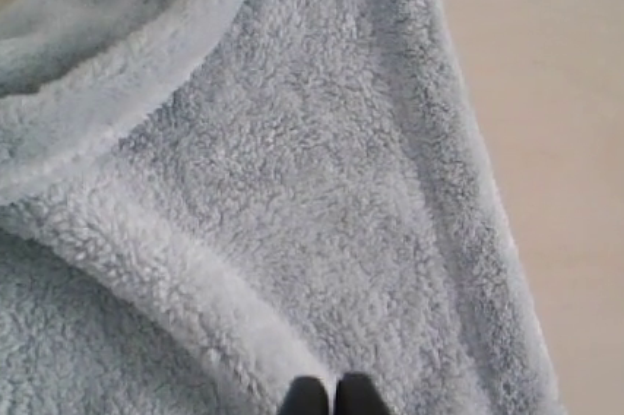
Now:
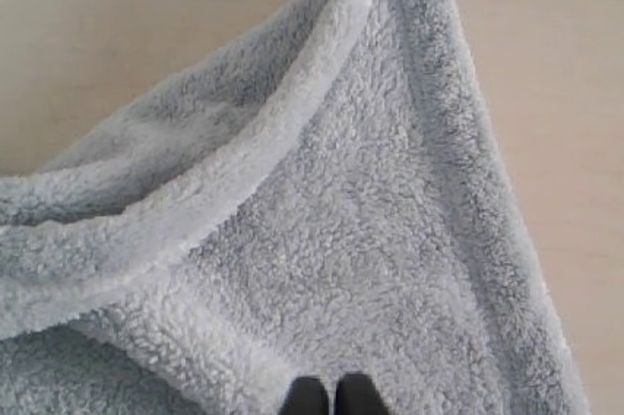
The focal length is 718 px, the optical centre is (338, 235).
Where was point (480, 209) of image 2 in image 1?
[430, 104]
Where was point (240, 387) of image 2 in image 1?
[175, 285]
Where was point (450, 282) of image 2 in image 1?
[398, 180]
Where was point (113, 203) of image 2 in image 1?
[28, 85]
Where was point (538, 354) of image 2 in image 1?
[485, 253]
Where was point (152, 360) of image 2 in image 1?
[79, 256]
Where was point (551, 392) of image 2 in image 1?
[497, 291]
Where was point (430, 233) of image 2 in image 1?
[378, 128]
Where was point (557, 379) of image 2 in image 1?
[503, 278]
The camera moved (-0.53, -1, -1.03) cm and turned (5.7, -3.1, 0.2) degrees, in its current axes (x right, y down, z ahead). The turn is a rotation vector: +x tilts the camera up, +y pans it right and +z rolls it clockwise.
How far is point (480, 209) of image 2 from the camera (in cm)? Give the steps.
In image 1: (430, 104)
Lens distortion: small
Corrected for the turn = (430, 104) rotated by (-5.7, 3.1, -0.2) degrees = (468, 176)
Disparity in y = 176 - 209 = -33 px
Pixels from centre = 176 - 235 = -59 px
Depth = (focal length * move down - pixels from centre * move ahead) / disparity = (718 * (-1) - (-59) * (-1.03)) / (-33) = (-718 - 60.77) / (-33) = -778.77 / (-33) = 23.6 cm
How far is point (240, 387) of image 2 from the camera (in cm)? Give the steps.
In image 1: (175, 285)
Lens distortion: small
Corrected for the turn = (175, 285) rotated by (-5.7, 3.1, -0.2) degrees = (214, 357)
Disparity in y = 357 - 387 = -30 px
Pixels from centre = 357 - 235 = 122 px
Depth = (focal length * move down - pixels from centre * move ahead) / disparity = (718 * (-1) - 122 * (-1.03)) / (-30) = (-718 - (-125.66)) / (-30) = -592.34 / (-30) = 19.7 cm
